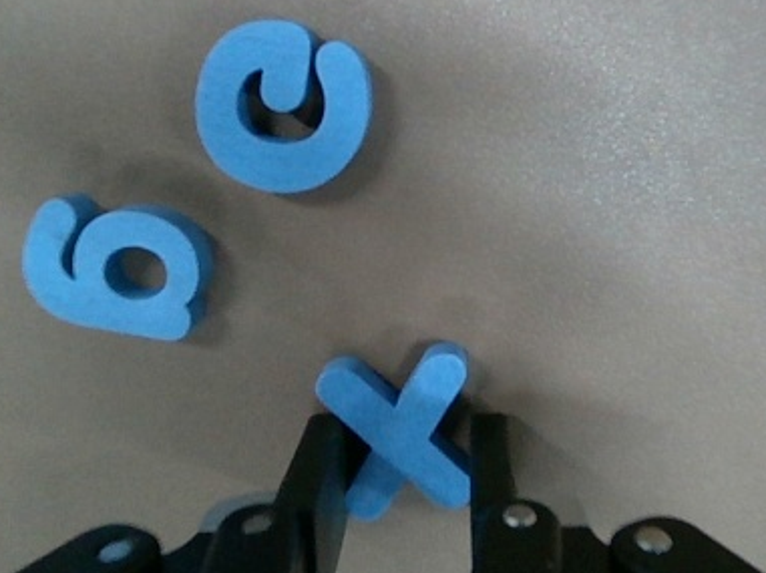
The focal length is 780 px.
### Judging by the image, how wide do you think the small blue letter at x=77, y=278 is? Give it in cm. Use a full sentence.
The real-world width of the small blue letter at x=77, y=278 is close to 2.3 centimetres.

### Give me a length estimate for the small blue letter at x=77, y=278. Give it in cm. Use a full sentence.
The longest visible dimension of the small blue letter at x=77, y=278 is 3.4 centimetres.

